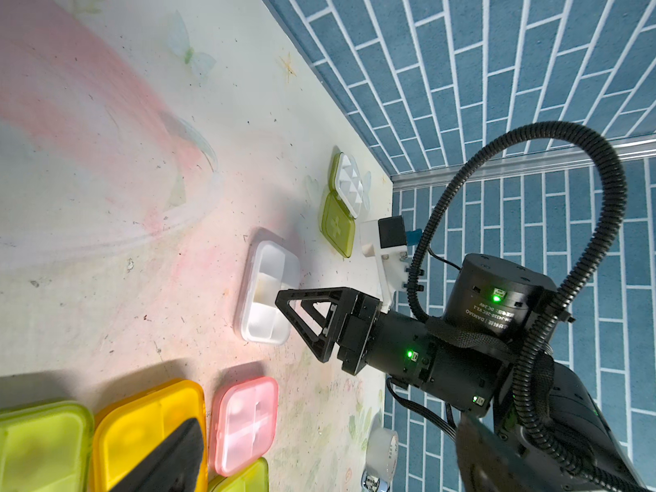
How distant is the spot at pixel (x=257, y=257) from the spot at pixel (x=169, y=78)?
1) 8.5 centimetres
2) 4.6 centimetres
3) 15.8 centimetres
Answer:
3
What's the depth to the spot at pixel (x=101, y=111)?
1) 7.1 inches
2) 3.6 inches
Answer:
1
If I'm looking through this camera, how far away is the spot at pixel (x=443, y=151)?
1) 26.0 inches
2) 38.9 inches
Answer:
1
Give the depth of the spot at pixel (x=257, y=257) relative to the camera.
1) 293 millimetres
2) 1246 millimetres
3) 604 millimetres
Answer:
1
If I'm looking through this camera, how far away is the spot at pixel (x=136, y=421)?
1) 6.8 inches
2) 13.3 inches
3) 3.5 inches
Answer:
1
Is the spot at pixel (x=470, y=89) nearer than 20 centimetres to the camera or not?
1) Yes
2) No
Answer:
2
